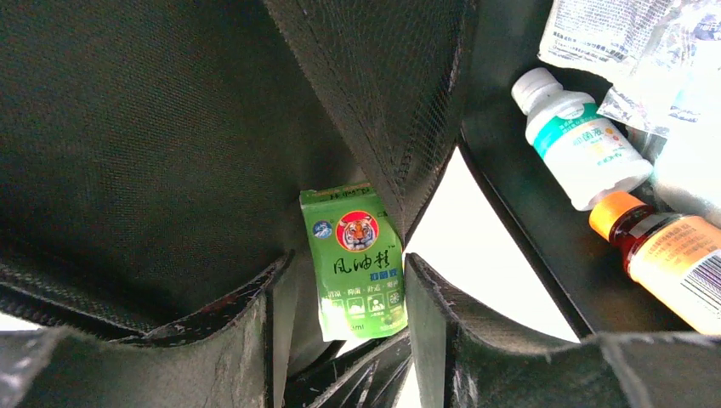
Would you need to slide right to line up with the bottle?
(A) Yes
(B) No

A

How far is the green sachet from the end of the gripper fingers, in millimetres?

17 mm

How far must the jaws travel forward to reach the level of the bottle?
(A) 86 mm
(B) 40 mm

A

